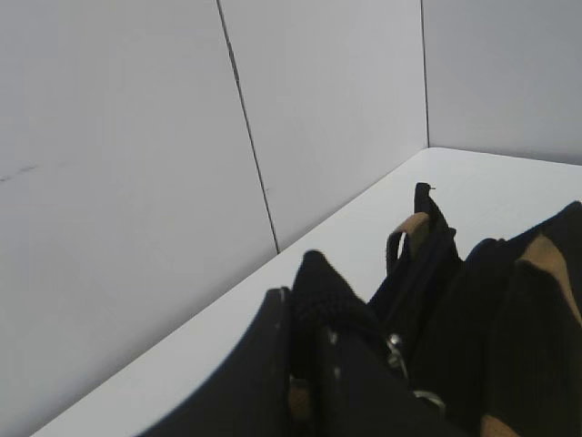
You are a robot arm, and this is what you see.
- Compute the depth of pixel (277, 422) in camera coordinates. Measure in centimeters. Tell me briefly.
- The distance between the lens and pixel (277, 422) is 6.4cm.
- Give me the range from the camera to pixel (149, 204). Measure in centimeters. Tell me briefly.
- Pixel (149, 204) appears at a camera distance of 44.5cm.
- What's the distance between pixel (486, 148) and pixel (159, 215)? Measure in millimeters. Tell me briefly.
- The Euclidean distance from pixel (486, 148) to pixel (159, 215) measures 550mm.
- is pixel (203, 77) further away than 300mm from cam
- Yes
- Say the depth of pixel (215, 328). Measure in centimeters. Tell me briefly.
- From where the picture was taken, pixel (215, 328) is about 48.7cm away.
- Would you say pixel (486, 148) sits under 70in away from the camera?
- Yes
